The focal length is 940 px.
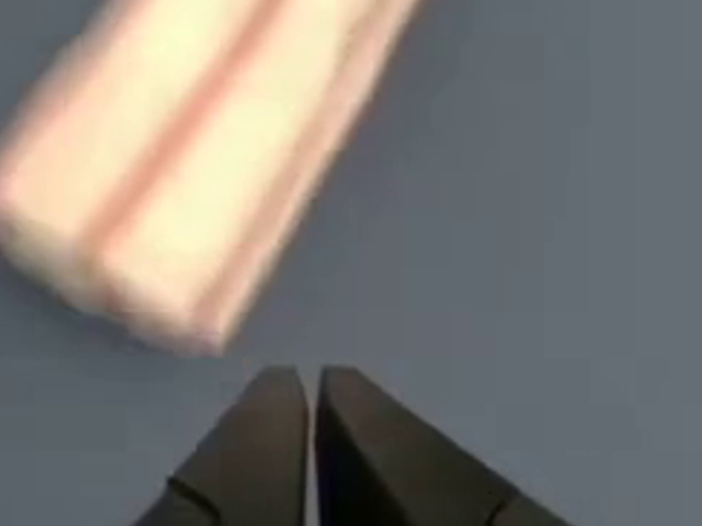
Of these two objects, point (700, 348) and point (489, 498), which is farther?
point (700, 348)

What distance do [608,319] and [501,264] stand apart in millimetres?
40

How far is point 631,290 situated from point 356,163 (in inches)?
3.95

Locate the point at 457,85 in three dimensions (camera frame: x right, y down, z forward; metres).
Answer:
(0.034, -0.059, 0.318)

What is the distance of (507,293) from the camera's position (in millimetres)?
300

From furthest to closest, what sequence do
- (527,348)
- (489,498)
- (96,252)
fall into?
(527,348) > (96,252) > (489,498)

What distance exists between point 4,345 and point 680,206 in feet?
0.755

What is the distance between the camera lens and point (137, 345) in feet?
0.821

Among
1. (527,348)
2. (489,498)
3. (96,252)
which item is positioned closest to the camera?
(489,498)

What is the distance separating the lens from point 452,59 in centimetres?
32.1

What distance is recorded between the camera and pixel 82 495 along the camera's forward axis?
235 mm

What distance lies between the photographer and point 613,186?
1.082 feet

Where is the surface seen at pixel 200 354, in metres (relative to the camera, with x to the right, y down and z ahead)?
(-0.042, 0.025, 0.255)

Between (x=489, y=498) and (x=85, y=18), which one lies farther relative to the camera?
(x=85, y=18)

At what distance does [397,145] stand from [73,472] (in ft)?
0.463

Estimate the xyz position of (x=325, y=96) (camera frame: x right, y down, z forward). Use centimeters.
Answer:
(-0.8, -4.5, 25.5)

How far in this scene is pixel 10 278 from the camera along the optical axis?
241 mm

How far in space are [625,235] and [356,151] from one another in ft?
0.318

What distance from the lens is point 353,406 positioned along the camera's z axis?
94mm

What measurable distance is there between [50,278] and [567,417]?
16.1 centimetres

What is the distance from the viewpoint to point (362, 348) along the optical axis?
27.5 cm

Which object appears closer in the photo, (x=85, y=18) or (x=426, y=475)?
(x=426, y=475)

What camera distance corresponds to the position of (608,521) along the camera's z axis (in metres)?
0.289
